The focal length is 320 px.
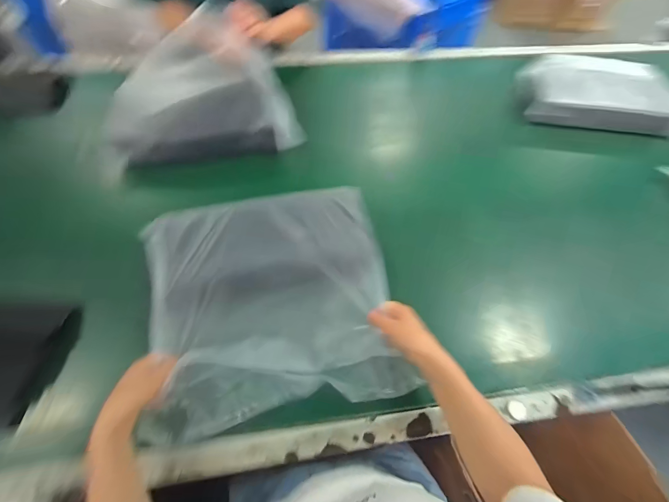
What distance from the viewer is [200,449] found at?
47.6 cm

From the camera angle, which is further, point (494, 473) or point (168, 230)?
point (168, 230)

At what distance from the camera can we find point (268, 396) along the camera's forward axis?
1.575 ft

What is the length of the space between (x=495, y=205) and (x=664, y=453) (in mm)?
1211

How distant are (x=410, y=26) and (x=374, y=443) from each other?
137.1cm

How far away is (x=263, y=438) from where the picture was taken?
492 millimetres

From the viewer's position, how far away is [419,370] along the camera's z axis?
1.687 feet

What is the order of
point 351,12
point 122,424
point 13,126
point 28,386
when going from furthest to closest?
1. point 351,12
2. point 13,126
3. point 28,386
4. point 122,424

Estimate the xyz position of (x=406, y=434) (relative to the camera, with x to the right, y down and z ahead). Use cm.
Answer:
(11.4, 29.2, 50.7)

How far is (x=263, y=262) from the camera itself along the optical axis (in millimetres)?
583

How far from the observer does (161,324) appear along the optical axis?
0.51m

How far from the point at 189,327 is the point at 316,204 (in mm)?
310

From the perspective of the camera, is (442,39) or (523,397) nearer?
(523,397)

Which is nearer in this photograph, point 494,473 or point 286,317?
point 494,473

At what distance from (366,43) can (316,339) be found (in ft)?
4.53

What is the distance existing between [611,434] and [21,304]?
3.718ft

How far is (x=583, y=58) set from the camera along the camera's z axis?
1.03 meters

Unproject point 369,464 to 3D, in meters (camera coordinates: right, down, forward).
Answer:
(0.059, 0.364, 0.544)

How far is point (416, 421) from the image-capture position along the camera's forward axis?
0.52 metres

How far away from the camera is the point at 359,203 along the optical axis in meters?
0.62

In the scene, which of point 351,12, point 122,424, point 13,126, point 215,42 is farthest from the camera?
point 351,12

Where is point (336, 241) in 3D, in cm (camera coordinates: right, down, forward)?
(0.4, -1.7, 60.1)

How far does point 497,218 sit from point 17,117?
136.3 centimetres
